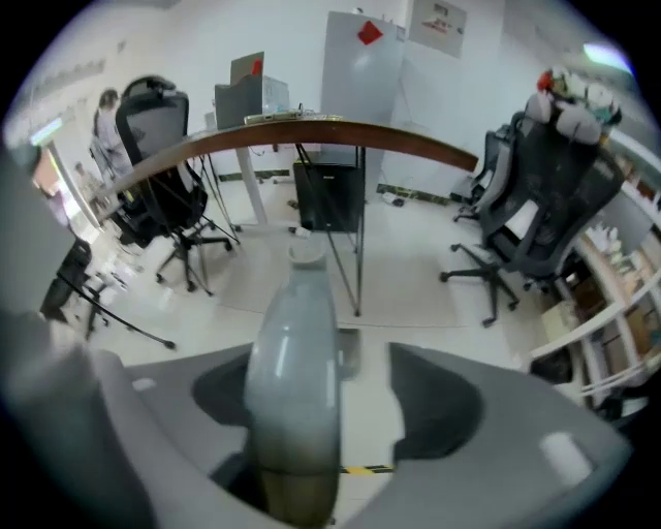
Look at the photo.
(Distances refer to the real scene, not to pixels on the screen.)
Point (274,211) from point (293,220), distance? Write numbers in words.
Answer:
ten inches
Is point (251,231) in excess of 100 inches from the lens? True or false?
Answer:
false
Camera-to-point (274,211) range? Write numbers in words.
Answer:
fifty-three inches
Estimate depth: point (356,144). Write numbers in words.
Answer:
six inches
